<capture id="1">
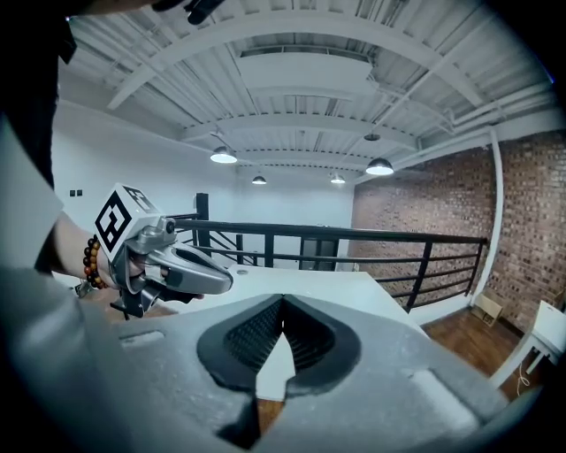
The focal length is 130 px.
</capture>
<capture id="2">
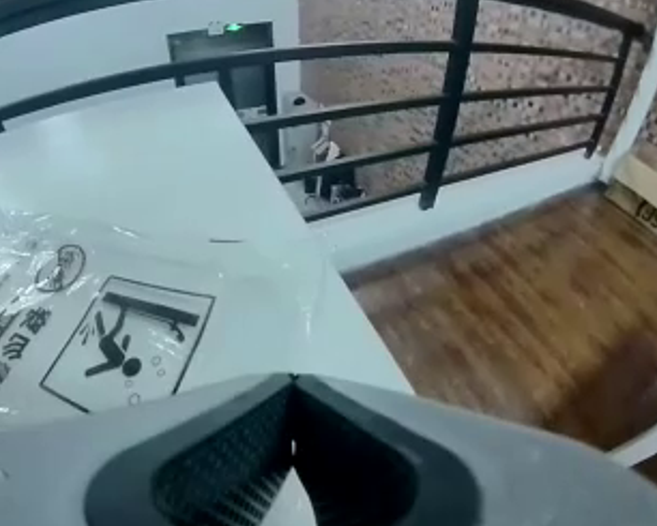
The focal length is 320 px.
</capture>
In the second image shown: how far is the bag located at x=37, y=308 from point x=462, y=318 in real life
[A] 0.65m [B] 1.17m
[B]
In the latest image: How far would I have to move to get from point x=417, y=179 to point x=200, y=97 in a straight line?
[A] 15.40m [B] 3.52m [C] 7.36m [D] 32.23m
[B]
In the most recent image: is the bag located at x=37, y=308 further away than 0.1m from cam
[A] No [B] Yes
[B]
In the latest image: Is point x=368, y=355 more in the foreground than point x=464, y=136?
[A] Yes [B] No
[A]
